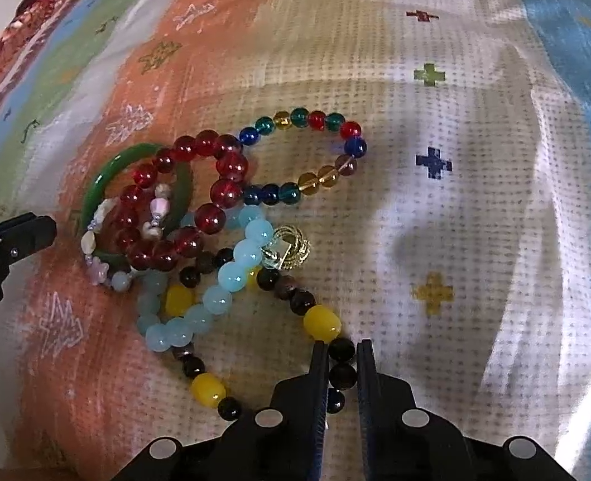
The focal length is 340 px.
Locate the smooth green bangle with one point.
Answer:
[110, 173]

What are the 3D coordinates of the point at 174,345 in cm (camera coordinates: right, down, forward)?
(-5.1, 4.2, 13.3)

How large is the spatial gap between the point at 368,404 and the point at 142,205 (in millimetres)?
140

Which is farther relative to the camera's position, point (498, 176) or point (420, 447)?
point (498, 176)

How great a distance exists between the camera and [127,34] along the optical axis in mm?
264

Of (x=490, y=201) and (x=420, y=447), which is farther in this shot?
(x=490, y=201)

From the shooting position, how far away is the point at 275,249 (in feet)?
0.457

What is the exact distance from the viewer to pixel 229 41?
0.208m

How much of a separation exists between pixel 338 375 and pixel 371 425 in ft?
0.137

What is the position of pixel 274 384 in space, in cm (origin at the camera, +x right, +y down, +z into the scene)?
(-0.9, 5.3, 12.1)

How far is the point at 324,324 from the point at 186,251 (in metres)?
0.066

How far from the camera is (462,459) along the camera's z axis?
0.054m

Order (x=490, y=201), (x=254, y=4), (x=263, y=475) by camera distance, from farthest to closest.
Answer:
(x=254, y=4)
(x=490, y=201)
(x=263, y=475)

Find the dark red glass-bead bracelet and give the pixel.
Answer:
(215, 169)

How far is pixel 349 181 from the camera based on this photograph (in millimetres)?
143

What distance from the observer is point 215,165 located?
16.8 cm

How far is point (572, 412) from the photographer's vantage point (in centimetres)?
8.5

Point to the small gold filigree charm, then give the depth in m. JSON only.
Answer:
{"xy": [288, 253], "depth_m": 0.138}

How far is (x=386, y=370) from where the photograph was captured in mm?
112

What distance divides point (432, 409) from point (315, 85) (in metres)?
0.160
